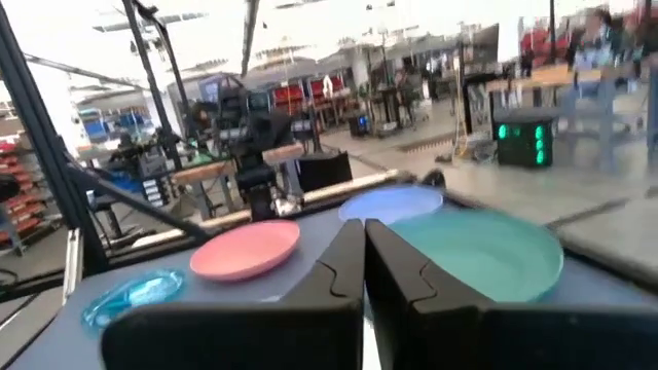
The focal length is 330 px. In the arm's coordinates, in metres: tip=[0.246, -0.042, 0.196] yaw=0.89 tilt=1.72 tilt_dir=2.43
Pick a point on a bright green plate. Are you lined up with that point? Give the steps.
Bright green plate: pixel (499, 252)
Going straight down, the gripper lands: below the image
Gap right in the image ~ 0.193 m
Gap up in the image ~ 0.334 m
Image right, in the arm's axes = (cos(yaw), sin(yaw)) = (cos(0.89), sin(0.89)) = (0.629, 0.777)
Image up, in the arm's axes = (-sin(yaw), cos(yaw)) = (-0.777, 0.629)
Move = gap right * image right + gap up * image up = 0.193 * (0.629, 0.777) + 0.334 * (-0.777, 0.629) = (-0.138, 0.360) m
Goal = tip + move = (0.246, -0.042) + (-0.138, 0.360) = (0.108, 0.318) m
Distance to move = sqrt((-0.138)**2 + 0.360**2) = 0.386 m
Lined up (within 0.02 m)? 0.386 >= 0.02, so no
